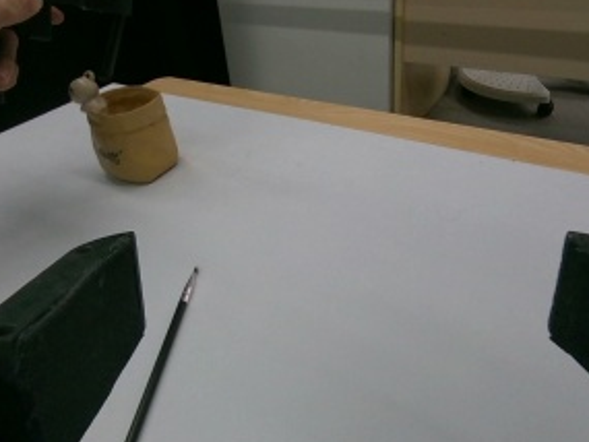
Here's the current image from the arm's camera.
For the small tan cup, the width is 7.5 cm.
